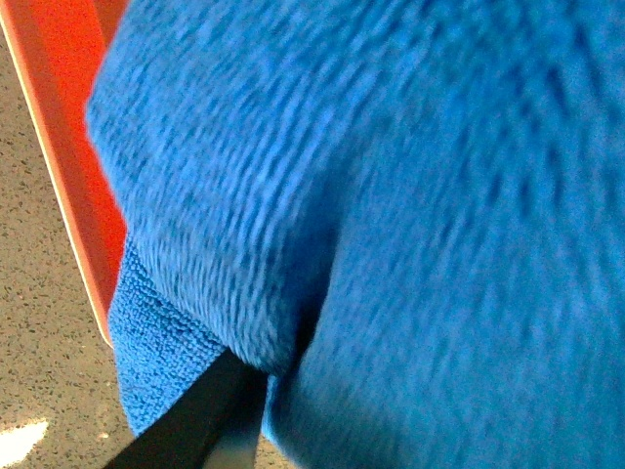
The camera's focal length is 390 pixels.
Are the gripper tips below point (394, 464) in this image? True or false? False.
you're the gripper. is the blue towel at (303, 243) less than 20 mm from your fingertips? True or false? False.
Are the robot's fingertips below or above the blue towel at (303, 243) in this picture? Below.
